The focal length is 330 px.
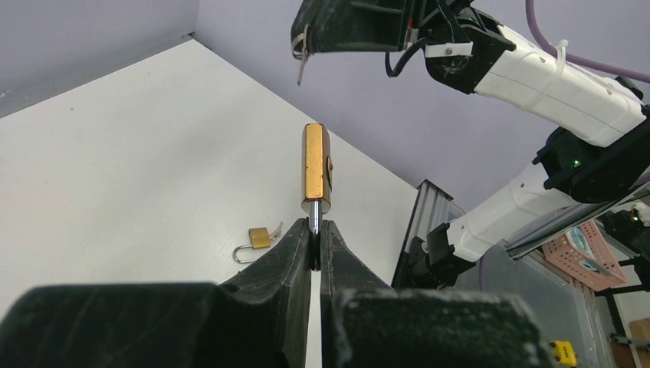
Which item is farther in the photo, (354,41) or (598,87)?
(598,87)

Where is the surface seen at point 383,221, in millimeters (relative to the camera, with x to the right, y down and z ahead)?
(122, 75, 747)

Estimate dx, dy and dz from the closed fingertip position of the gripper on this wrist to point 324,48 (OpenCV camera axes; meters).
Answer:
(0.002, -0.088, 0.022)

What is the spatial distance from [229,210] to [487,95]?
44.6cm

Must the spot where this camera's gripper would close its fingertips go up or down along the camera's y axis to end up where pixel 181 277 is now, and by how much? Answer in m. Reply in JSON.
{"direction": "down", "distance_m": 0.117}

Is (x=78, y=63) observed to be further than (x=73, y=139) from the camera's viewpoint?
Yes

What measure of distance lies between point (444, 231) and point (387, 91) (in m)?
0.37

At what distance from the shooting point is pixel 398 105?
79.9 centimetres

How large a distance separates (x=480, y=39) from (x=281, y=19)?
0.61m

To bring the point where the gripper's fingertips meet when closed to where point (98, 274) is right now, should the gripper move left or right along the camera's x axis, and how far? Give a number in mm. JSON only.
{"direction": "left", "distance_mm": 308}

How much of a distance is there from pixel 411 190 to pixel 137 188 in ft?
2.02

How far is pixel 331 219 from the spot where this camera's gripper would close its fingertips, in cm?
53.8

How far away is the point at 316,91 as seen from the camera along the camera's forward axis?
860mm

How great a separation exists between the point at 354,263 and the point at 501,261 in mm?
885

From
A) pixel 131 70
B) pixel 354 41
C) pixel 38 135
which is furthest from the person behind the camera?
pixel 131 70

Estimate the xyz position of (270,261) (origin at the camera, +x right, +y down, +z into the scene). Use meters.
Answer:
(-0.017, 0.021, 0.094)

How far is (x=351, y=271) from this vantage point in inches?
3.41

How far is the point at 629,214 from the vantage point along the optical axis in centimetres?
127.2

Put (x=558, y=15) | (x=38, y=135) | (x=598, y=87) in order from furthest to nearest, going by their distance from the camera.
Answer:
(x=558, y=15) > (x=38, y=135) > (x=598, y=87)

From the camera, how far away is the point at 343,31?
18.3cm

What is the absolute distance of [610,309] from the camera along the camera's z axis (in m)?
2.41

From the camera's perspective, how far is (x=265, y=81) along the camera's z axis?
2.937ft

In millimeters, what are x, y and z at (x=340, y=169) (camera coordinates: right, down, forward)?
(27, -44, 790)

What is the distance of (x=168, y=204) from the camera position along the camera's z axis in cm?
54.9

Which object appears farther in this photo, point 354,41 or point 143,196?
point 143,196

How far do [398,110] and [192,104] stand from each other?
1.549 ft

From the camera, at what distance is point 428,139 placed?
82.4 cm
